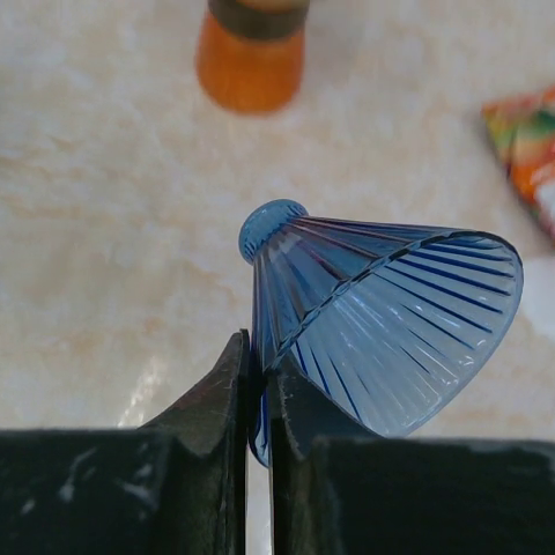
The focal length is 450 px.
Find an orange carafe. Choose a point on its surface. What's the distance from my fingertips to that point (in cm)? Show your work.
Where the fingertips would meet: at (261, 342), depth ≈ 14.9 cm
Orange carafe: at (251, 43), depth ≈ 31.3 cm
Forward = object depth − fingertip depth = 31.3 − 14.9 = 16.4 cm
Right of the fingertips ≈ -1.1 cm
Down from the fingertips ≈ -18.5 cm
Straight-line distance = √(forward² + right² + down²) = √(16.4² + (-1.1)² + (-18.5)²) = 24.7 cm
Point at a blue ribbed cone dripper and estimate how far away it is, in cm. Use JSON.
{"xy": [390, 315], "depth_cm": 16.9}
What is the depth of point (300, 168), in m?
0.369
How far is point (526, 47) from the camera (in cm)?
43.2
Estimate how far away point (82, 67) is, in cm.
36.2
